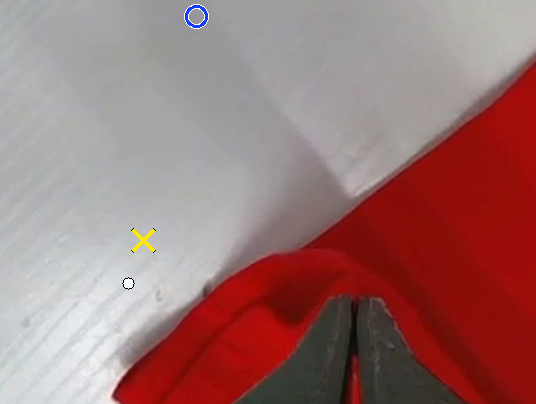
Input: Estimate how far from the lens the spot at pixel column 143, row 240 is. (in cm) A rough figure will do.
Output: 21 centimetres
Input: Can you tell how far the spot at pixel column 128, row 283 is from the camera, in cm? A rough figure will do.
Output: 21 centimetres
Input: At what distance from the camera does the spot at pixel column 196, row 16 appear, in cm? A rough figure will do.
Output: 19 centimetres
